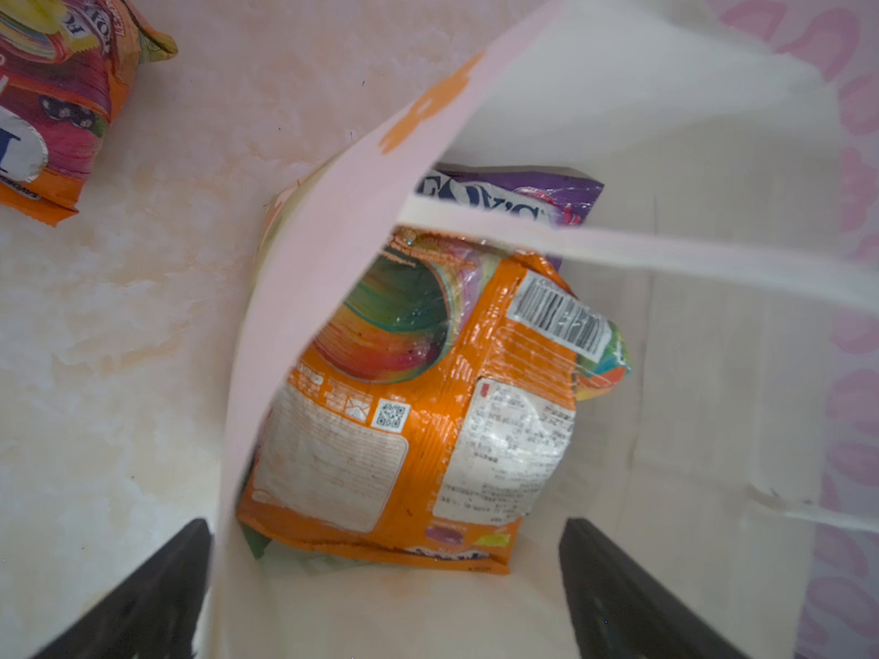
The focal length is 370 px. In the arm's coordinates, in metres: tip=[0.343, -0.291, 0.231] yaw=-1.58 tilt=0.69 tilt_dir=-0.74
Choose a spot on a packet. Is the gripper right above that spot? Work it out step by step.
Packet: pixel (1, 81)
Where the gripper would land: (256, 406)
Offset right in the image ≈ -0.129 m
Offset up in the image ≈ 0.170 m
Image right, in the arm's axes = (cos(yaw), sin(yaw)) = (cos(-1.58), sin(-1.58)) = (-0.009, -1.000)
Image up, in the arm's axes = (-sin(yaw), cos(yaw)) = (1.000, -0.009)
Move = offset right * image right + offset up * image up = -0.129 * (-0.009, -1.000) + 0.170 * (1.000, -0.009) = (0.171, 0.127) m
Goal = tip + move = (0.343, -0.291) + (0.171, 0.127) = (0.514, -0.164) m
Length of the move = sqrt(0.171^2 + 0.127^2) = 0.213 m
Lined up (within 0.02 m)? 0.213 >= 0.02, so no
